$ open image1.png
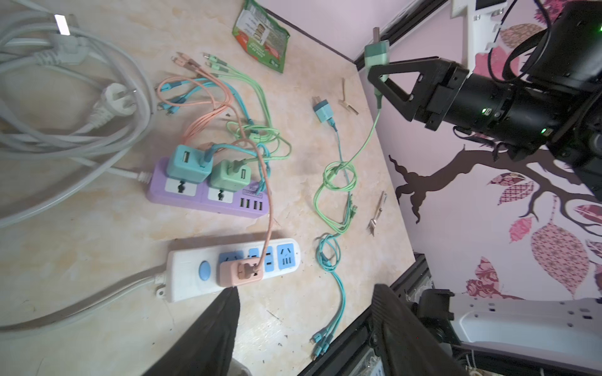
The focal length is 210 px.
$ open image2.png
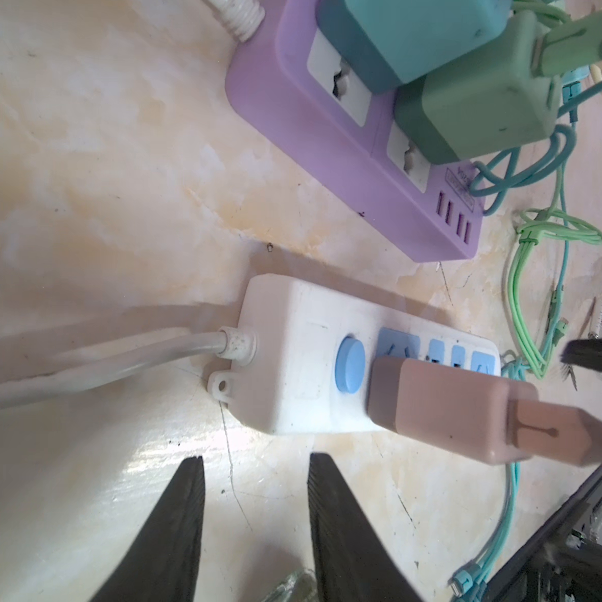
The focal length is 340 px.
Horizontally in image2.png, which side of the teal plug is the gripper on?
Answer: left
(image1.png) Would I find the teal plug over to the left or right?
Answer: left
